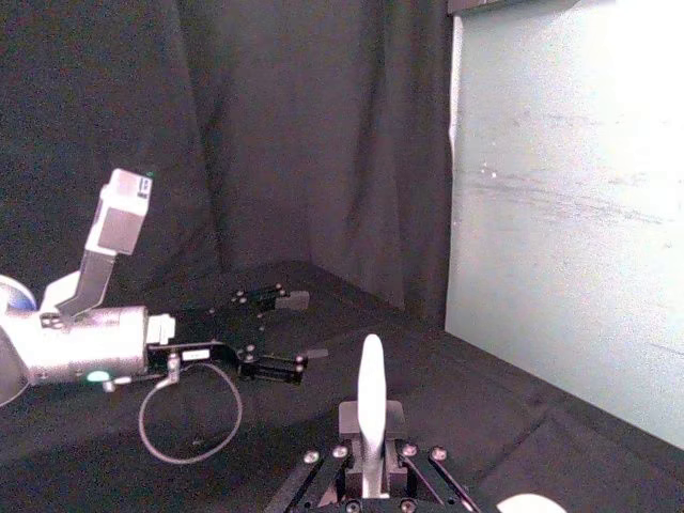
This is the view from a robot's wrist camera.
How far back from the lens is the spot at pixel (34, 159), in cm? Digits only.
63.4
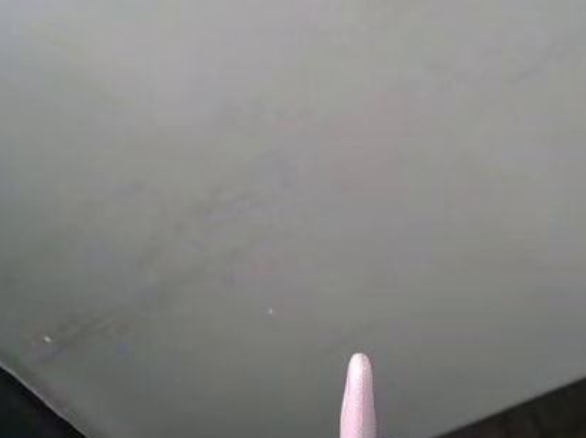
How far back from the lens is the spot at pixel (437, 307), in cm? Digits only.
73.1
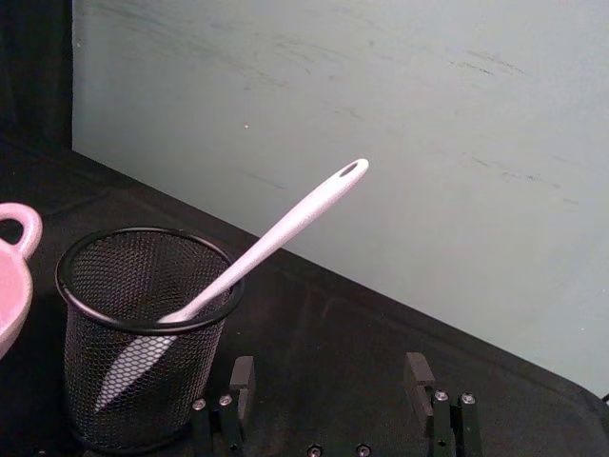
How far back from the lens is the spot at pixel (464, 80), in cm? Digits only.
59.1
